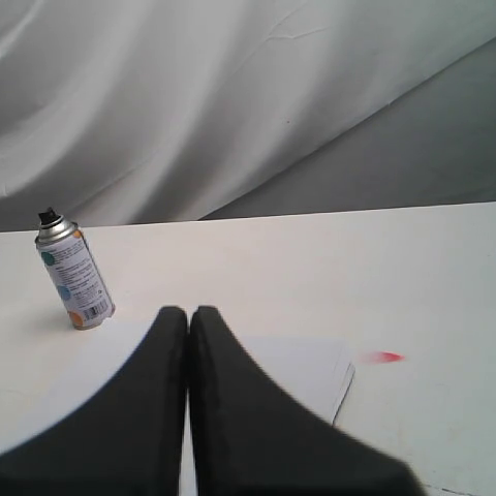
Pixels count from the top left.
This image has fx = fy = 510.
Q1. After exchanging the two side halves of this picture, would the left half contain the can @ x=75, y=276?
A1. No.

Q2. If this image were displayed normally, would the can @ x=75, y=276 show up on the right or left half?
A2. Left.

